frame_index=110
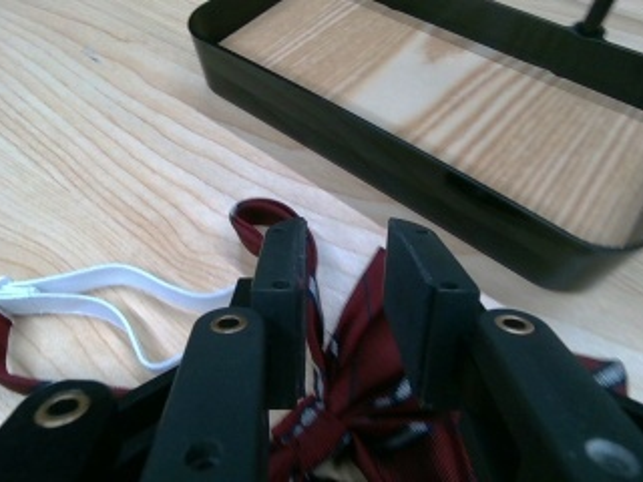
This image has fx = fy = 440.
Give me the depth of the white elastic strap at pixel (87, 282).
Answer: About 15.5 centimetres.
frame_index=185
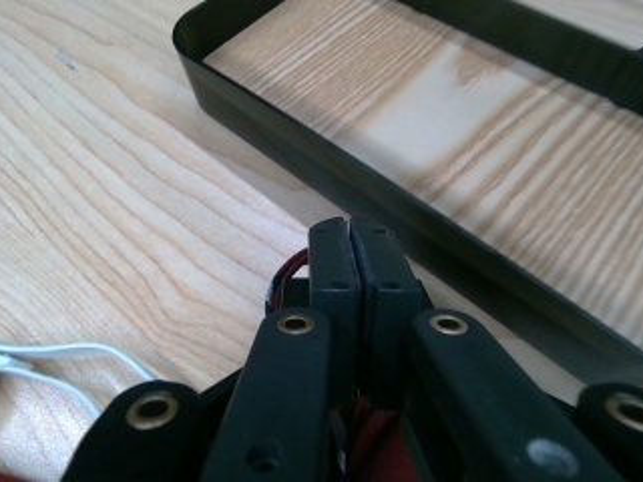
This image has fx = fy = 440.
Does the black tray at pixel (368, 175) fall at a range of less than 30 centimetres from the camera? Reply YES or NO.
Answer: YES
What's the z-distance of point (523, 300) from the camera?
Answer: Point (523, 300) sits about 11.7 centimetres away.
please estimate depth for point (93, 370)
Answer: Maybe 13.1 centimetres.
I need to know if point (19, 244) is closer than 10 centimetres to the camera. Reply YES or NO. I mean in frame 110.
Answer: NO
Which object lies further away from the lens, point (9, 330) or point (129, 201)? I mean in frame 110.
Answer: Probably point (129, 201).
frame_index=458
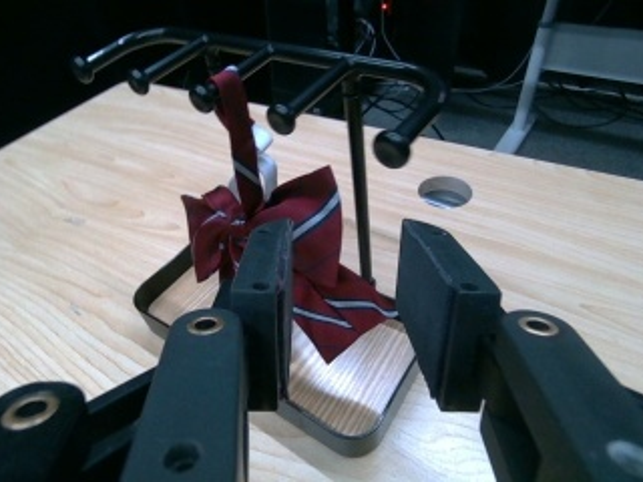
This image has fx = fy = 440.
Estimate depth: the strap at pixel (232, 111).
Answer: I'd estimate 19.5 centimetres.
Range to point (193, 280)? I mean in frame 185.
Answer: It's about 14.4 centimetres away.
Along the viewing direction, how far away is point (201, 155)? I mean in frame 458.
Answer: Estimated at 50.3 centimetres.
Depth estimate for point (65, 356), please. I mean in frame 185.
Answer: Close to 13.3 centimetres.
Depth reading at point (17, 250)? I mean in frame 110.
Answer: Its depth is about 16.6 centimetres.
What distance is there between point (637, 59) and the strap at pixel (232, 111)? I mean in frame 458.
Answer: About 155.1 centimetres apart.
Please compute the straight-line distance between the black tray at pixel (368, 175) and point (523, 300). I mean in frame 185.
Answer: 5.4 centimetres
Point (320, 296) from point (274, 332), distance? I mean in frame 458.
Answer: I get 16.0 centimetres.
